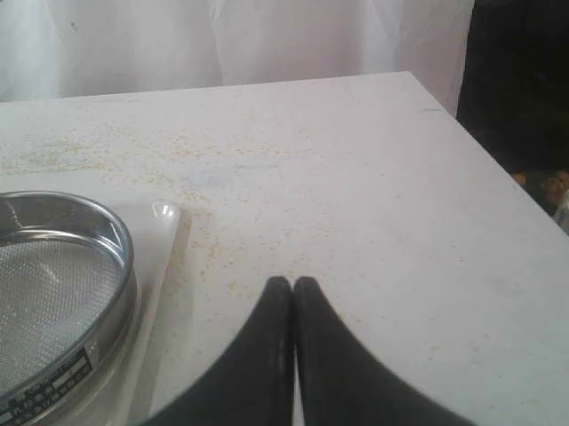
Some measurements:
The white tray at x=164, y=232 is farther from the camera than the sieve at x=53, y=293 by 0.063 m.
